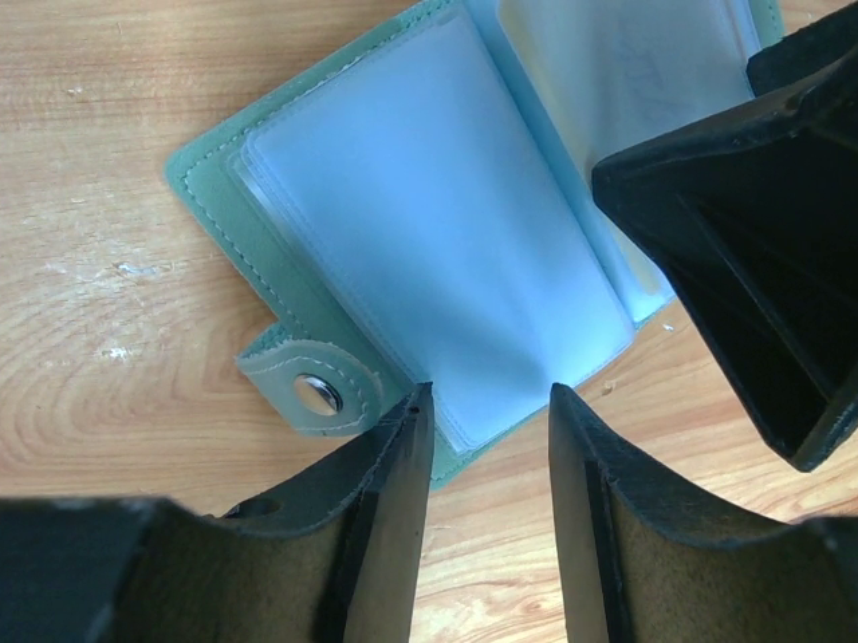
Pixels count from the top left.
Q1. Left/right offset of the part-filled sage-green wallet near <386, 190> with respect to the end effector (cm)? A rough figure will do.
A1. 2 left

